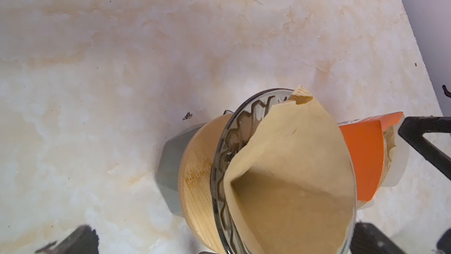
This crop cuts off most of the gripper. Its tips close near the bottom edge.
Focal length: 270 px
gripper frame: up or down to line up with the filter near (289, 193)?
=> It's down.
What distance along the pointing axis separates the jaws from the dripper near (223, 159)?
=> Roughly 5.3 cm.
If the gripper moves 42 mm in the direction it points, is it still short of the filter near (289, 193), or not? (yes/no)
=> Yes.
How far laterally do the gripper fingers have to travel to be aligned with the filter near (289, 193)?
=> It's 5.1 cm right.
